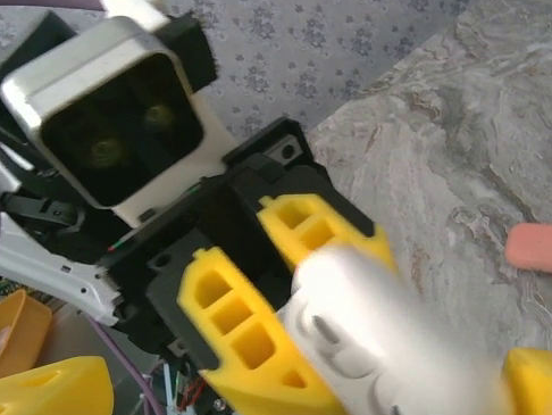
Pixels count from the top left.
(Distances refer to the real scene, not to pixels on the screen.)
I want to know how far pixel [373, 92] is from pixel [395, 100]. Round it.
0.05 m

Which of pixel [476, 122] and pixel [82, 127] is at the greater distance from the camera?
pixel [476, 122]

pixel [395, 100] vs pixel [418, 177], which is further away
pixel [395, 100]

How far away does pixel [530, 21] sit from the point where this was shot? Round it.
0.57 m

In this picture, how far from the camera is pixel [407, 141]? Round it.
0.58 m

